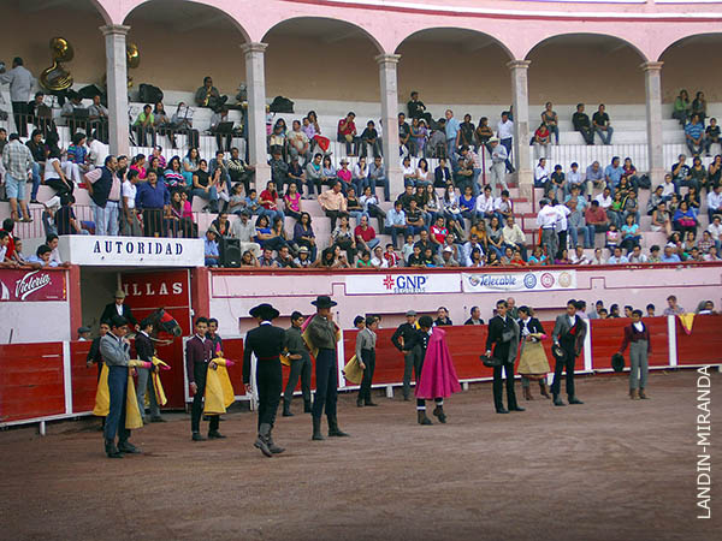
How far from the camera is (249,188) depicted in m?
24.8

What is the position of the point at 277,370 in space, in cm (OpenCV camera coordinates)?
(-90, 109, 1223)

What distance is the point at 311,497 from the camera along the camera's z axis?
9367 millimetres

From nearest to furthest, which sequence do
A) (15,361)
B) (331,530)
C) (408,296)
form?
(331,530), (15,361), (408,296)

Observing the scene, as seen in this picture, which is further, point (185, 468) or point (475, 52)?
point (475, 52)

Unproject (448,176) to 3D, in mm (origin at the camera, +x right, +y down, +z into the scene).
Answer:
(2095, -2269, 27141)

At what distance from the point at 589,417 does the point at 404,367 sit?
5.58m

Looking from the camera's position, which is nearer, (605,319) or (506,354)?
(506,354)

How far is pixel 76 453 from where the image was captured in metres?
13.4

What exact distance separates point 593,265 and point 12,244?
42.4ft

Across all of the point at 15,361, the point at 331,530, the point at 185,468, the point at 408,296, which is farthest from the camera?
the point at 408,296

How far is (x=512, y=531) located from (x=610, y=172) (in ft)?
71.7

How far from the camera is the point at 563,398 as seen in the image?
19094 millimetres

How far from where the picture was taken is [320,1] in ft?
89.6

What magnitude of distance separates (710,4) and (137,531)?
2691 centimetres

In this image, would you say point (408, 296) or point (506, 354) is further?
point (408, 296)

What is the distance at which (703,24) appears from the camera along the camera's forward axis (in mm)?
30750

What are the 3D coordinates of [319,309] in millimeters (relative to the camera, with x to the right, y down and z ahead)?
(-504, 475, 13719)

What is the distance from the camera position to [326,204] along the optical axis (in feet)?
78.4

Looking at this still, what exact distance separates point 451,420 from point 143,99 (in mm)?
13812

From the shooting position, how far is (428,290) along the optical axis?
2291cm

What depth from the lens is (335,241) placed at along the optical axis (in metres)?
22.9

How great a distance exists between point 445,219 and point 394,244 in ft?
5.79
